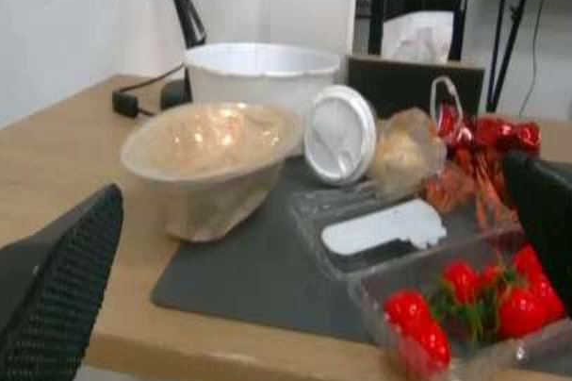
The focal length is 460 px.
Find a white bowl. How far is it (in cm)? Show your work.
Location: (184, 153)
Edges: (186, 105), (255, 208)
Apparent size = √((255 − 186)² + (208 − 105)²) = 124 px
True size ≈ 11.5 cm
Depth = focal length × true size / apparent size = 460 × 11.5 / 124 = 42.7 cm
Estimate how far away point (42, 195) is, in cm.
46.4
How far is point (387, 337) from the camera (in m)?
0.28
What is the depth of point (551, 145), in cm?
69.0
